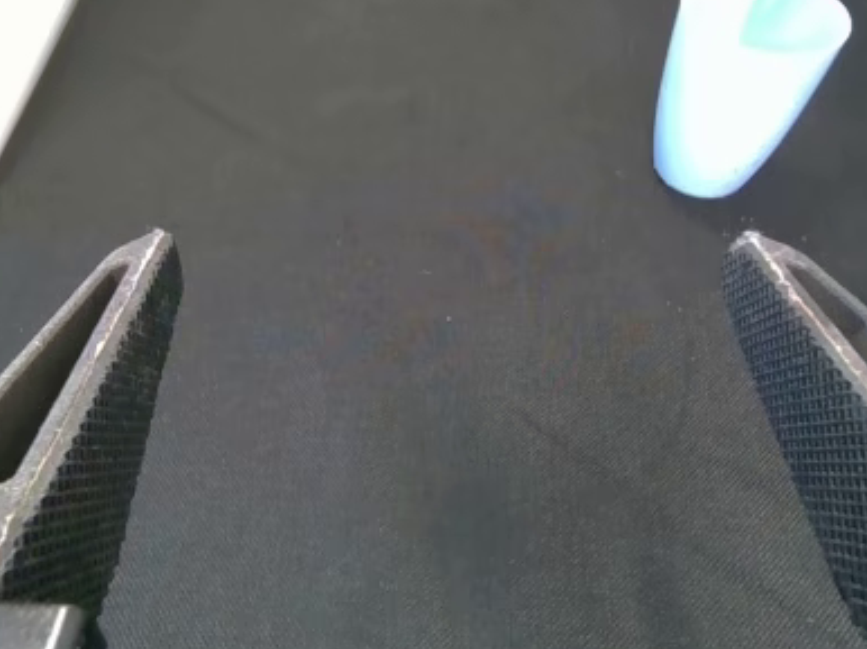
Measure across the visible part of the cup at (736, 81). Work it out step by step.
Real size ≈ 7.4 cm
Edge pixels: (669, 40), (796, 117)
Apparent size = sqrt((796 - 669)^2 + (117 - 40)^2) = 149 px
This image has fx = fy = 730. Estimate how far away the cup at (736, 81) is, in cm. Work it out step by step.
Depth = focal length * real size / apparent size = 730 * 7.4 / 149 = 36.3 cm
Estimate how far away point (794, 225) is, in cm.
40.3
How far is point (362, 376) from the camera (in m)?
0.354
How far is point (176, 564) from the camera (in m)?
0.301
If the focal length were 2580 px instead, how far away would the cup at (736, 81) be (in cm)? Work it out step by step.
Depth = focal length * real size / apparent size = 2580 * 7.4 / 149 = 128.1 cm
